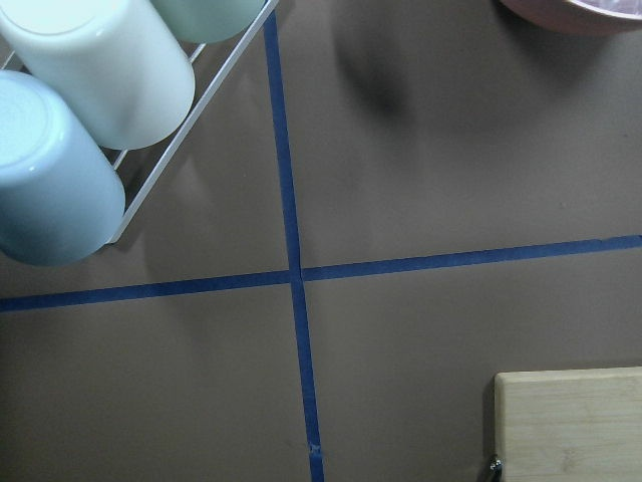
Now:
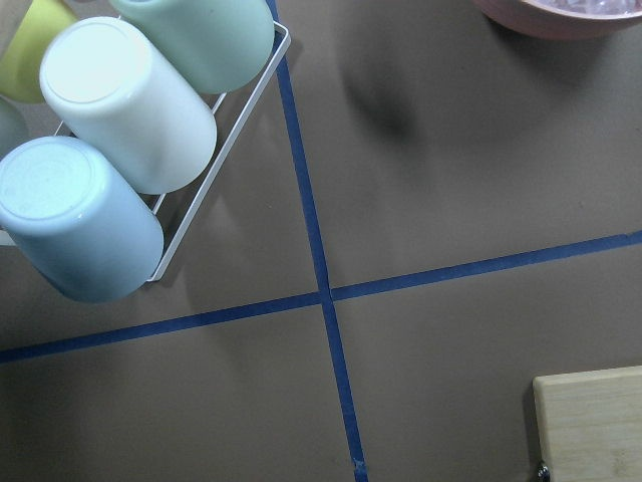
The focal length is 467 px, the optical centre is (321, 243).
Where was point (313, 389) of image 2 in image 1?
[274, 370]
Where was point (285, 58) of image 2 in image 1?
[274, 14]
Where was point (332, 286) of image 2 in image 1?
[304, 266]
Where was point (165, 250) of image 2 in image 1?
[124, 212]
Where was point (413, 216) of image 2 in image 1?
[394, 200]
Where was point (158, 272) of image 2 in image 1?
[115, 235]
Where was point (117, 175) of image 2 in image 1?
[78, 124]
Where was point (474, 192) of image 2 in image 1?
[459, 181]
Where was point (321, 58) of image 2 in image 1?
[313, 19]
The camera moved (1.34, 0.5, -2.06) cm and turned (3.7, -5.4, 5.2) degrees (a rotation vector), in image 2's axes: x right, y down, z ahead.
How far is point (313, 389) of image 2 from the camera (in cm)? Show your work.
Match in image 1: (274, 370)
Lens distortion: small
Without the rotation = (274, 370) rotated by (-3.7, 5.4, -5.2) degrees = (331, 404)
Parallax in x = 331 − 313 = 18 px
Pixels from centre = 331 − 321 = 10 px
Depth = (focal length × move right − pixels from centre × move ahead) / parallax = (467 × 1.34 − 10 × (-2.06)) / 18 = (625.78 − (-20.6)) / 18 = 646.38 / 18 = 35.9 cm
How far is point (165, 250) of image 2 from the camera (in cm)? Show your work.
Match in image 1: (124, 212)
Lens distortion: small
Without the rotation = (124, 212) rotated by (-3.7, 5.4, -5.2) degrees = (174, 258)
Parallax in x = 174 − 165 = 9 px, too small to triangulate
Estimated depth ≈ 37.3 cm
